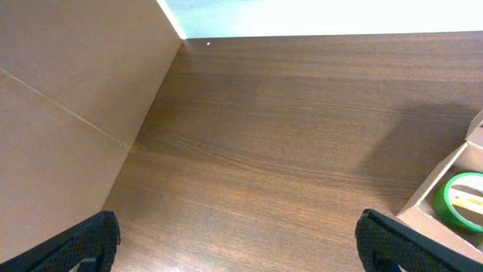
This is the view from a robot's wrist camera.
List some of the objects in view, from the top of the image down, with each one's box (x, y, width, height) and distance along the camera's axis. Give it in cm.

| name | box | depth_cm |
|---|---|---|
| large brown cardboard box | [0, 0, 181, 263] | 53.7 |
| open cardboard box | [396, 110, 87, 153] | 35.8 |
| green tape roll | [433, 172, 50, 61] | 39.5 |
| yellow object | [448, 188, 35, 27] | 40.5 |

